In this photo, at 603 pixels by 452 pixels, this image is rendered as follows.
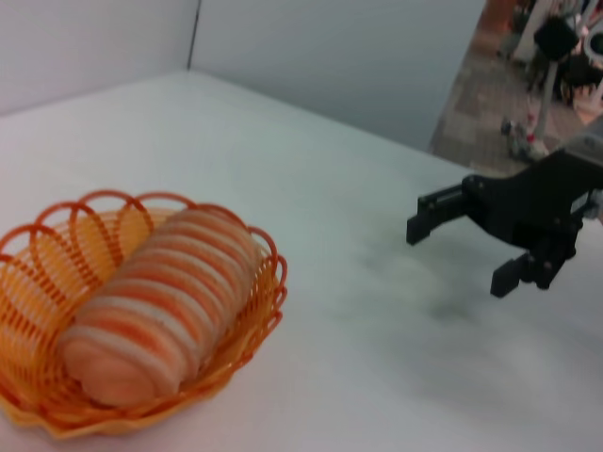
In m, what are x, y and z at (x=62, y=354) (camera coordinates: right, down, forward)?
(-0.095, 0.052, 0.237)

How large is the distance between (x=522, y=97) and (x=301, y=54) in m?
4.366

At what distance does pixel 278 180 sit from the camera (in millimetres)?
552

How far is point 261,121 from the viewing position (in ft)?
2.288

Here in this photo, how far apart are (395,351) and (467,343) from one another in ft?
0.202

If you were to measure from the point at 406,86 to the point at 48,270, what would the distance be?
61.6cm

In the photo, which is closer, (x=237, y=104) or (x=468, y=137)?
(x=237, y=104)

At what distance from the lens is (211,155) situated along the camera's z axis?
56.0cm

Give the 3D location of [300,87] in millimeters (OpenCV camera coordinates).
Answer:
(7, -199, 805)

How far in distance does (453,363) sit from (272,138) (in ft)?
1.208

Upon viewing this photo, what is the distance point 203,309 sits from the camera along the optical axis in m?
0.259

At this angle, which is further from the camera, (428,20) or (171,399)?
(428,20)

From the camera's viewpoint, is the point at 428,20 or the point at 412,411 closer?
the point at 412,411

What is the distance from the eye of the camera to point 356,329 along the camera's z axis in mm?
369

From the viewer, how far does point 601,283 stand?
1.756ft

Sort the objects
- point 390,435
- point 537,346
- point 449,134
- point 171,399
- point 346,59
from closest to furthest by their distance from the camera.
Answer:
1. point 171,399
2. point 390,435
3. point 537,346
4. point 346,59
5. point 449,134

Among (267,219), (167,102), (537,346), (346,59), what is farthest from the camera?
(346,59)

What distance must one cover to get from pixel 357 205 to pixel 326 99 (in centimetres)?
30.5

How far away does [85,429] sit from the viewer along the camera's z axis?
0.208m

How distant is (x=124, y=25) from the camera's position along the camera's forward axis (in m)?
0.635

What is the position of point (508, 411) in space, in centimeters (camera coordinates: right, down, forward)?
(12.4, 10.6, 33.7)

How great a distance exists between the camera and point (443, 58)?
2.529 feet

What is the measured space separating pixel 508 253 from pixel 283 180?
0.732ft
